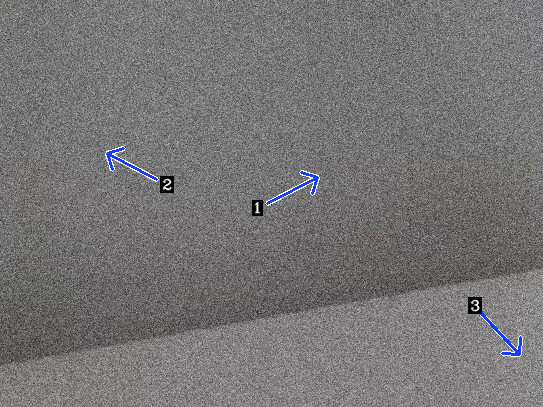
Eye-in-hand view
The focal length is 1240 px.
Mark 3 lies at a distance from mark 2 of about 18.7 centimeters.
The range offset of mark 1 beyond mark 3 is 6.8 centimeters.
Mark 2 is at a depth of 51.0 centimeters.
